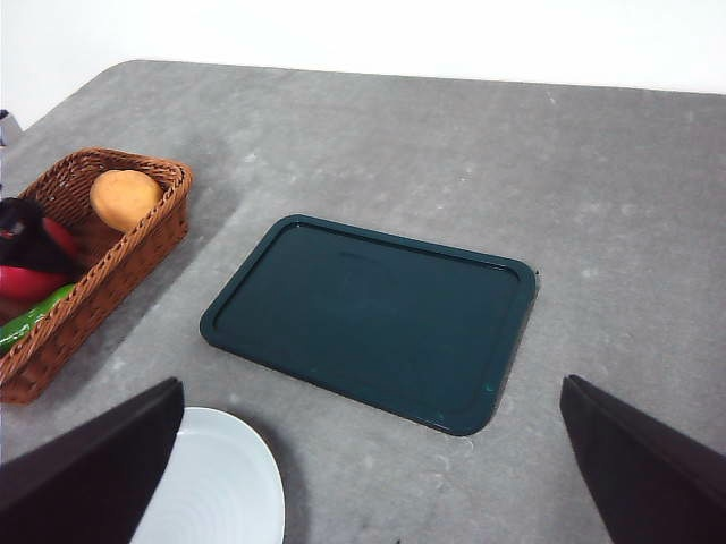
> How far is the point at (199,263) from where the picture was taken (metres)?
0.523 metres
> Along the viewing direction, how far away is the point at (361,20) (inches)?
26.2 inches
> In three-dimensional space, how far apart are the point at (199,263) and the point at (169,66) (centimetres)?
49.0 centimetres
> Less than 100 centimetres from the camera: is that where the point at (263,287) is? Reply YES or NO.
YES
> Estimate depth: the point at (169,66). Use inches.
33.4 inches
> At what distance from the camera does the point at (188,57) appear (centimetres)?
84.6 centimetres
